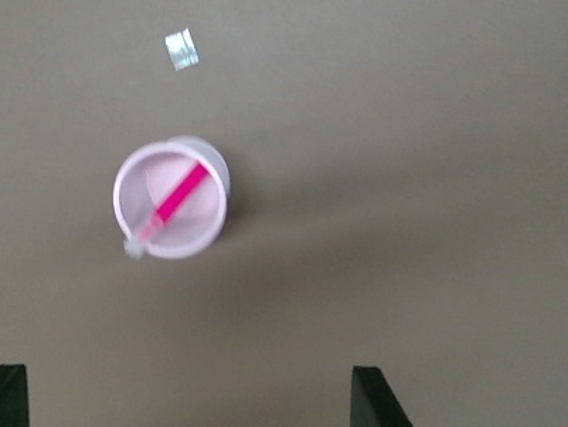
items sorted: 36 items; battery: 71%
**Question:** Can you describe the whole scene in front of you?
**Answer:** I'm looking down at a plain grey-brown surface, mostly empty, with soft shadows across it. Towards the left is a white cup with a bright pink stick-like item in it, and a small shiny pale scrap lies near the top. The dark tips of my gripper show at the bottom edge.

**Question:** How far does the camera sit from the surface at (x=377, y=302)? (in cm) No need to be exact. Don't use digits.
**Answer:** fifty-four centimetres

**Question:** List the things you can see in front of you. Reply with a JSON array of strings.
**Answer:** ["white cup", "bright pink stick-like item with a pale end", "small shiny pale scrap", "dark gripper fingers"]

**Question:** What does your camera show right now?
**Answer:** A white cup with a bright pink stick-like item in it stands on a plain grey-brown surface, with a small shiny scrap nearby.

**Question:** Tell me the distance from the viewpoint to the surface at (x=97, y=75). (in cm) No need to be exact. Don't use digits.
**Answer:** forty-eight centimetres

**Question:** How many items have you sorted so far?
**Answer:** I have sorted 36 items so far.

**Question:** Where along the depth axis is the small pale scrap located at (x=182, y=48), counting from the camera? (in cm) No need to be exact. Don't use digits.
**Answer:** forty-eight centimetres

